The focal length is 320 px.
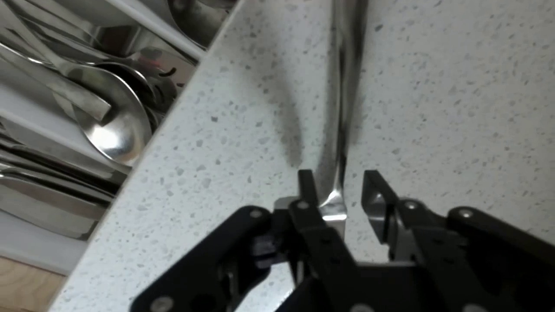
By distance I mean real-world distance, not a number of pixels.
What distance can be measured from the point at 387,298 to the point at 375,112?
0.370ft

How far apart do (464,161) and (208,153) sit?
0.16 m

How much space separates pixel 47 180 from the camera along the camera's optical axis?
0.30 metres

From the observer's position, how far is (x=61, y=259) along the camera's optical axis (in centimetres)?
30.3

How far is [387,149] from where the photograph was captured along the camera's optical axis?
0.18 metres

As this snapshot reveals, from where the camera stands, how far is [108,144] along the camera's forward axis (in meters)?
0.27

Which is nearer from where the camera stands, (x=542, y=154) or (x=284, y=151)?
(x=284, y=151)

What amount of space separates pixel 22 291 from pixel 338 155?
29.3cm

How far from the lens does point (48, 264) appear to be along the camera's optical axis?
29.3cm

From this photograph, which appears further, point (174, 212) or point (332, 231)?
point (174, 212)

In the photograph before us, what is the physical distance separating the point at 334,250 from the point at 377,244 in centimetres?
13.5

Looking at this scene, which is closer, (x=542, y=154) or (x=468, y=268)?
(x=468, y=268)

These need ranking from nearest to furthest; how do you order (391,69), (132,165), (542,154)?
(391,69)
(542,154)
(132,165)

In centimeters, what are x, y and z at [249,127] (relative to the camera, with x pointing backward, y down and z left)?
(-16.1, -1.5, 1.5)

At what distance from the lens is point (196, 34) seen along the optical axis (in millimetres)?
261

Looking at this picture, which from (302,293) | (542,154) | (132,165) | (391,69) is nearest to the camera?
(302,293)

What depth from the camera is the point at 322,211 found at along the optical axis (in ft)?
0.61

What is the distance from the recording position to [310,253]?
3.58 inches

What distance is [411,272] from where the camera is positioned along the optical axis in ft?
0.30

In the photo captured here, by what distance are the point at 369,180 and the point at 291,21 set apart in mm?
84

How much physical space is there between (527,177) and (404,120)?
113 mm

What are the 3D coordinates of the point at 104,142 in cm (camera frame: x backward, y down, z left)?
(-26.6, -1.2, 14.6)

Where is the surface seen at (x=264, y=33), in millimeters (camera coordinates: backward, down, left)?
(-144, -56, 7)
